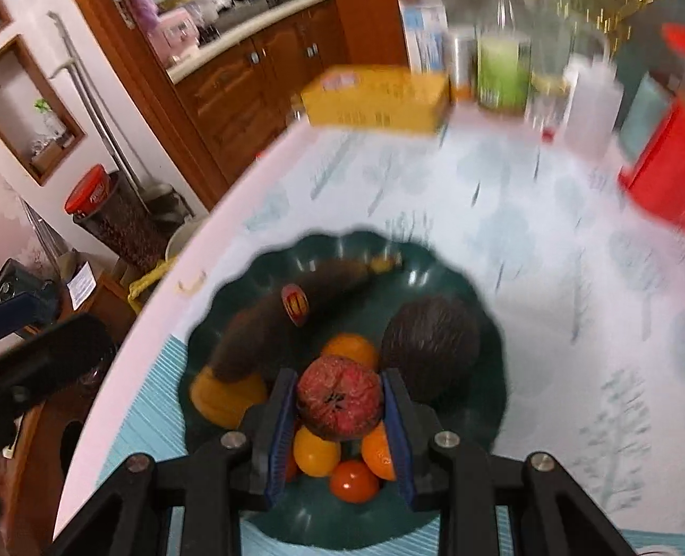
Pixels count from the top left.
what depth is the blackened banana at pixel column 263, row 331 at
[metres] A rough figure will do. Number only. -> 0.20
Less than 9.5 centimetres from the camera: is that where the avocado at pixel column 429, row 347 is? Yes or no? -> No.
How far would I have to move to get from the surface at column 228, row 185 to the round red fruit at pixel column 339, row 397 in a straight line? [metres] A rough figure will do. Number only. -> 1.21
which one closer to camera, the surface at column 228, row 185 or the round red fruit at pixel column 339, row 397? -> round red fruit at pixel column 339, row 397
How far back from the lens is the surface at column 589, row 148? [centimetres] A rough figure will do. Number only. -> 30
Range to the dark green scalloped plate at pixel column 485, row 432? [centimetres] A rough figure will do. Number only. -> 17
